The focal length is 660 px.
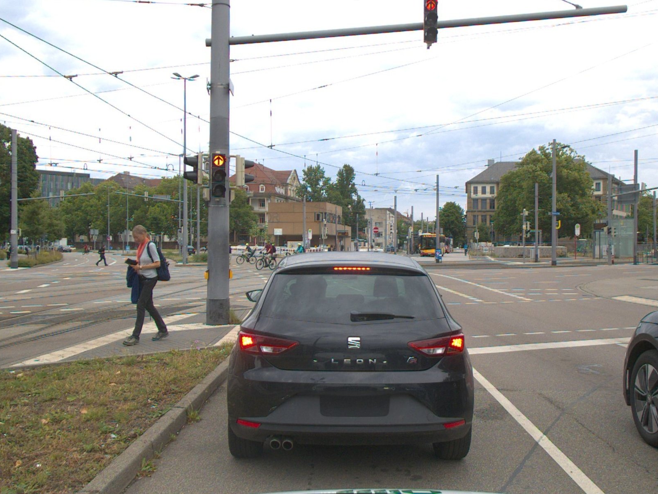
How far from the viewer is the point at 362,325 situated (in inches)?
166

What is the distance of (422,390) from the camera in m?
4.24

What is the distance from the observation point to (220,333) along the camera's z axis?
460 inches

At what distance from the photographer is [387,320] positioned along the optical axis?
4.26m

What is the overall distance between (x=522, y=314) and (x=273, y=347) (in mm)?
13009

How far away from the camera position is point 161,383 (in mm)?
6810

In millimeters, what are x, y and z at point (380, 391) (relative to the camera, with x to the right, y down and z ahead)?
(316, 844, 4074)

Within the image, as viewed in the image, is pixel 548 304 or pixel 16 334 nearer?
pixel 16 334

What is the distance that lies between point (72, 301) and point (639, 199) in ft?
148

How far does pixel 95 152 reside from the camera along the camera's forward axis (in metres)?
28.8

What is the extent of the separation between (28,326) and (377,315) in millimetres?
11231

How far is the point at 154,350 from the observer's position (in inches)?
386

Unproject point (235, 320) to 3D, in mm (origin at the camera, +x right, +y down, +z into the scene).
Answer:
(-1829, 1359, 13086)

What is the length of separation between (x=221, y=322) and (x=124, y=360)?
4331mm

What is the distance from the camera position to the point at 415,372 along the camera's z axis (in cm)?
416

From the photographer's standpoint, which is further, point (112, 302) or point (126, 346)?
point (112, 302)

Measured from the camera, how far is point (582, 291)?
24415mm

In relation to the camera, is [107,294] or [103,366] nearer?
[103,366]

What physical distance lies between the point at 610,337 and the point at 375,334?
907cm

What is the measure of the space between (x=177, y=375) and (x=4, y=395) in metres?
1.69

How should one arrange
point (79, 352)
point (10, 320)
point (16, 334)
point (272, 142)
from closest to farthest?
1. point (79, 352)
2. point (16, 334)
3. point (10, 320)
4. point (272, 142)

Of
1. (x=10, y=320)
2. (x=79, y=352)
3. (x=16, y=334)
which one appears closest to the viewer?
(x=79, y=352)

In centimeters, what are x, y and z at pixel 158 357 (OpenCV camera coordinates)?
(-217, 134, 857)
